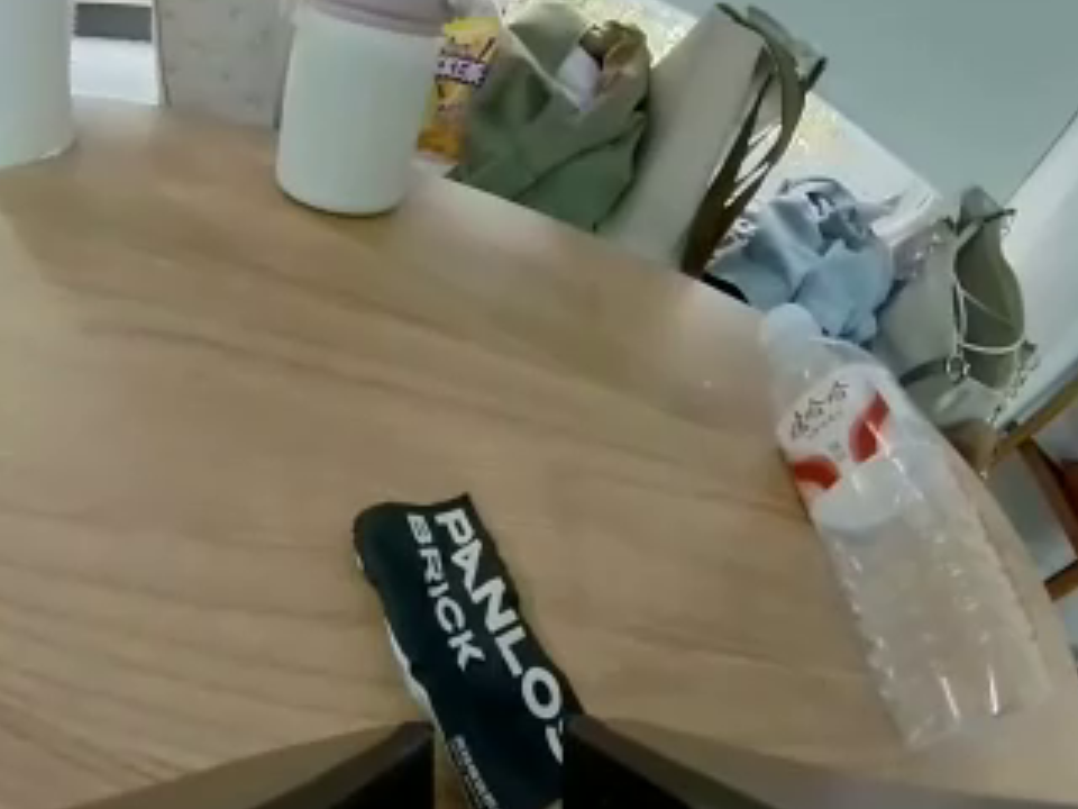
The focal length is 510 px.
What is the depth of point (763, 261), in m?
0.46
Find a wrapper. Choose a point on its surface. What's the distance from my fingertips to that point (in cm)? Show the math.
Where the fingertips would meet: pixel (526, 716), depth ≈ 11.0 cm
Wrapper: pixel (469, 655), depth ≈ 12.3 cm
Ahead = object depth - fingertip depth = 12.3 - 11.0 = 1.3 cm
Right of the fingertips ≈ -1.3 cm
Down from the fingertips ≈ -1.0 cm
Total distance = √(ahead² + right² + down²) = √(1.3² + (-1.3)² + (-1.0)²) = 2.1 cm
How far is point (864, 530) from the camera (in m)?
0.18
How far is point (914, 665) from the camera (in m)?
0.16
